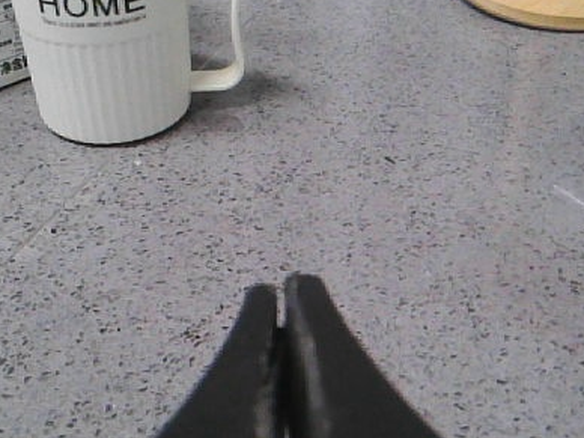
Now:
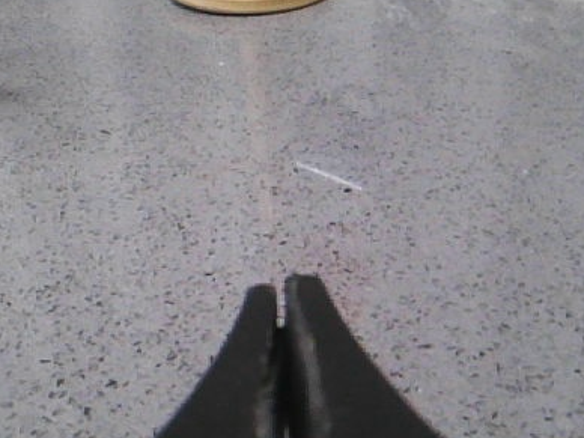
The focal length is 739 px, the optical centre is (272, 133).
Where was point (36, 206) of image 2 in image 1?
[323, 239]
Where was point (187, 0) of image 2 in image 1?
[479, 2]
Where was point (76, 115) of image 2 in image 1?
[360, 130]
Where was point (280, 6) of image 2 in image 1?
[583, 26]
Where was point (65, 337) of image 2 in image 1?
hidden
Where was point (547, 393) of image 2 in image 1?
out of view
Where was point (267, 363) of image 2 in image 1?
on the gripper
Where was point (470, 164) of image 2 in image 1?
out of view
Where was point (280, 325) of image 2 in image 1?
on the gripper
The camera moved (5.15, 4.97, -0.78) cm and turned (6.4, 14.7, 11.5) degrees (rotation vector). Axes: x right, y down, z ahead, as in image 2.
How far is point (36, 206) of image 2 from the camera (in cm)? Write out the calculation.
Match in image 1: (323, 239)
Lens distortion: small
With the camera's turn undone = (323, 239) rotated by (-6.4, -14.7, -11.5) degrees = (161, 333)
Shift in y = 333 − 206 = 127 px
Pixels from centre = 333 − 133 = 200 px
Depth = (focal length × move down − pixels from centre × move ahead) / shift = (739 × 4.97 − 200 × (-0.78)) / 127 = (3672.83 − (-156)) / 127 = 3828.83 / 127 = 30.1 cm
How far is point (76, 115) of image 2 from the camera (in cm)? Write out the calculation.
Match in image 1: (360, 130)
Lens distortion: small
With the camera's turn undone = (360, 130) rotated by (-6.4, -14.7, -11.5) degrees = (176, 214)
Shift in x = 176 − 76 = 100 px
Pixels from centre = 176 − 272 = -96 px
Depth = (focal length × move right − pixels from centre × move ahead) / shift = (739 × 5.15 − (-96) × (-0.78)) / 100 = (3805.85 − 74.88) / 100 = 3730.97 / 100 = 37.3 cm
